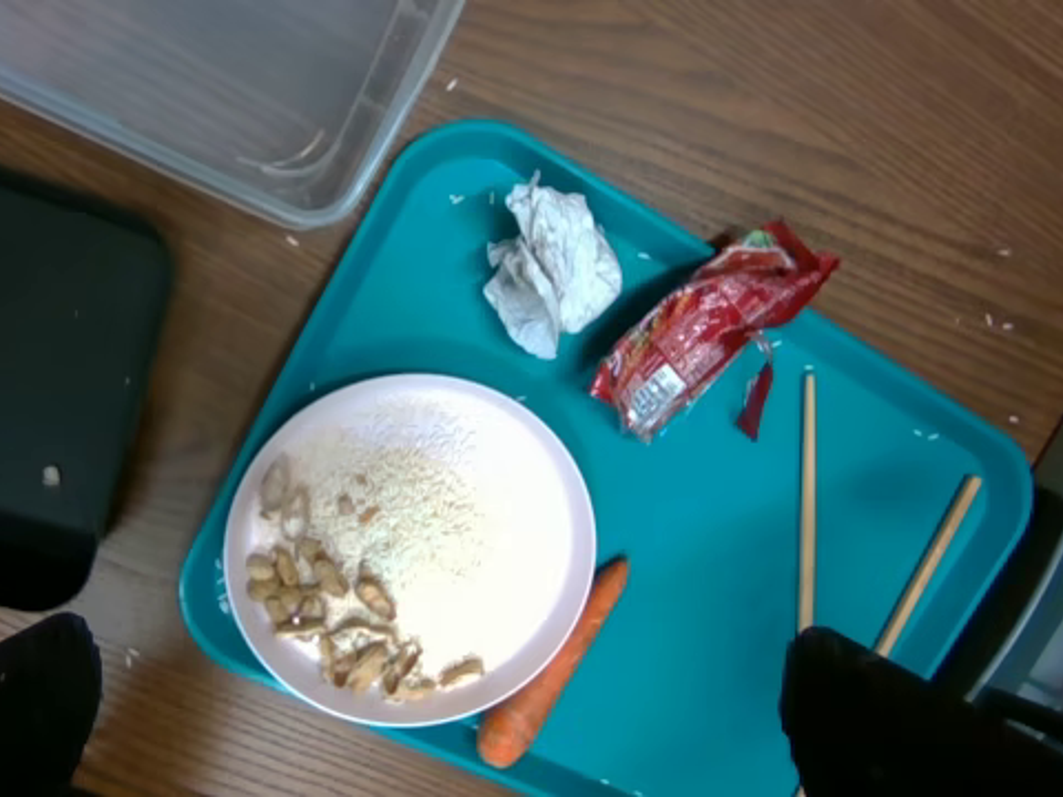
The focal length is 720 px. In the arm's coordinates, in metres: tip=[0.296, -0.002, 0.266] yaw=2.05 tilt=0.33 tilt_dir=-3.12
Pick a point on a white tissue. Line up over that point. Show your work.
White tissue: pixel (556, 284)
Spot straight below the gripper: (360, 387)
Offset right in the picture ~ 0.088 m
Offset up in the picture ~ 0.050 m
Picture right, in the arm's axes = (cos(yaw), sin(yaw)) = (cos(2.05), sin(2.05)) = (-0.461, 0.887)
Picture up, in the arm's axes = (-sin(yaw), cos(yaw)) = (-0.887, -0.461)
Move = offset right * picture right + offset up * picture up = 0.088 * (-0.461, 0.887) + 0.050 * (-0.887, -0.461) = (-0.085, 0.055) m
New position = tip + move = (0.296, -0.002) + (-0.085, 0.055) = (0.211, 0.053) m
Length of the move = sqrt((-0.085)**2 + 0.055**2) = 0.101 m
Lined up before moving (within 0.02 m)? 0.101 >= 0.02, so no
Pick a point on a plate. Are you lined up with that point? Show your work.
Plate: pixel (413, 410)
Spot straight below the gripper: (360, 387)
Offset right in the picture ~ 0.026 m
Offset up in the picture ~ -0.012 m
Picture right, in the arm's axes = (cos(yaw), sin(yaw)) = (cos(2.05), sin(2.05)) = (-0.461, 0.887)
Picture up, in the arm's axes = (-sin(yaw), cos(yaw)) = (-0.887, -0.461)
Move = offset right * picture right + offset up * picture up = 0.026 * (-0.461, 0.887) + (-0.012) * (-0.887, -0.461) = (-0.001, 0.029) m
New position = tip + move = (0.296, -0.002) + (-0.001, 0.029) = (0.295, 0.027) m
Length of the move = sqrt((-0.001)**2 + 0.029**2) = 0.029 m
Lined up (within 0.02 m)? 0.029 >= 0.02, so no
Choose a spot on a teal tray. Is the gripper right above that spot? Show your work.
Teal tray: pixel (665, 722)
Spot straight below the gripper: (360, 387)
Offset right in the picture ~ 0.177 m
Offset up in the picture ~ -0.200 m
Picture right, in the arm's axes = (cos(yaw), sin(yaw)) = (cos(2.05), sin(2.05)) = (-0.461, 0.887)
Picture up, in the arm's axes = (-sin(yaw), cos(yaw)) = (-0.887, -0.461)
Move = offset right * picture right + offset up * picture up = 0.177 * (-0.461, 0.887) + (-0.200) * (-0.887, -0.461) = (0.096, 0.249) m
New position = tip + move = (0.296, -0.002) + (0.096, 0.249) = (0.392, 0.247) m
Length of the move = sqrt(0.096**2 + 0.249**2) = 0.267 m
Lined up (within 0.02 m)? 0.267 >= 0.02, so no
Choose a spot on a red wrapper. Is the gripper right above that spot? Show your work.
Red wrapper: pixel (747, 291)
Spot straight below the gripper: (360, 387)
Offset right in the picture ~ 0.189 m
Offset up in the picture ~ 0.049 m
Picture right, in the arm's axes = (cos(yaw), sin(yaw)) = (cos(2.05), sin(2.05)) = (-0.461, 0.887)
Picture up, in the arm's axes = (-sin(yaw), cos(yaw)) = (-0.887, -0.461)
Move = offset right * picture right + offset up * picture up = 0.189 * (-0.461, 0.887) + 0.049 * (-0.887, -0.461) = (-0.131, 0.145) m
New position = tip + move = (0.296, -0.002) + (-0.131, 0.145) = (0.165, 0.143) m
Length of the move = sqrt((-0.131)**2 + 0.145**2) = 0.195 m
Lined up (within 0.02 m)? 0.195 >= 0.02, so no
